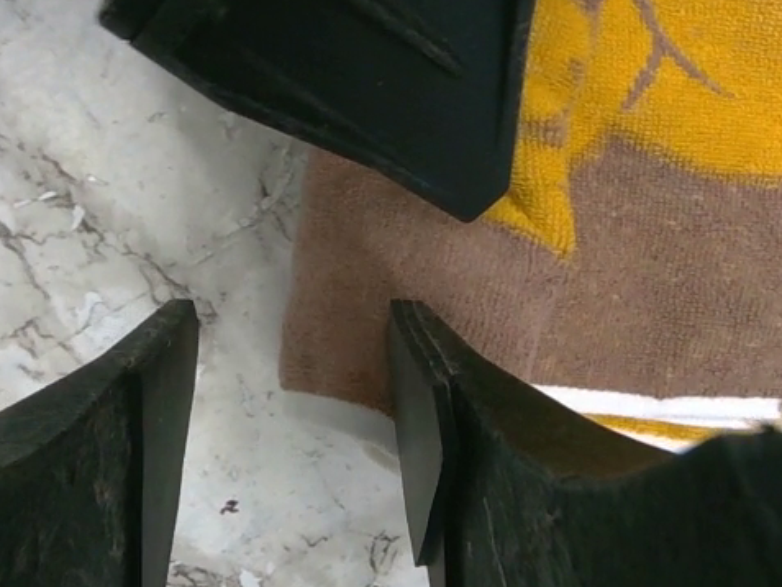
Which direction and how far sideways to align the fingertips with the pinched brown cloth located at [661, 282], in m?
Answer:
Estimate: 0.096m right.
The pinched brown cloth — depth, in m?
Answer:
It's 0.189m away.
